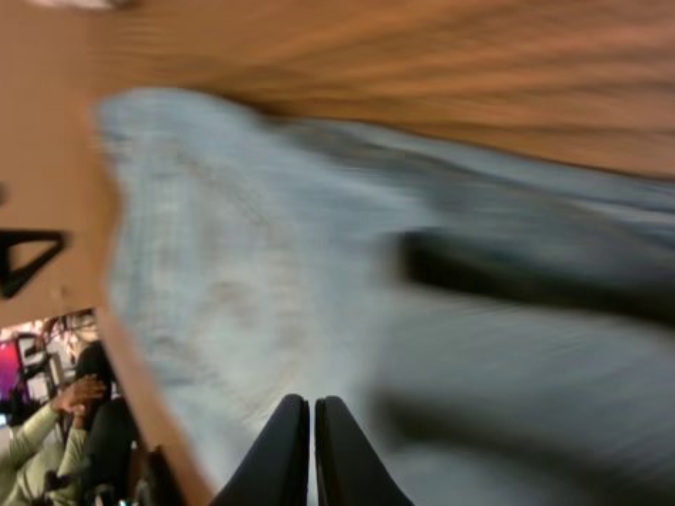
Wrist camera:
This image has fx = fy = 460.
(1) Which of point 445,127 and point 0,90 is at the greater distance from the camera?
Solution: point 0,90
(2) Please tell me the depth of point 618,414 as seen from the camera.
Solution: 4.2 inches
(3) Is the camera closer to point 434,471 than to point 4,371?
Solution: yes
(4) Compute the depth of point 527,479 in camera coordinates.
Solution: 4.9 inches
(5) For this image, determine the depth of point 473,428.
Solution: 5.3 inches
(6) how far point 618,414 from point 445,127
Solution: 3.3 inches
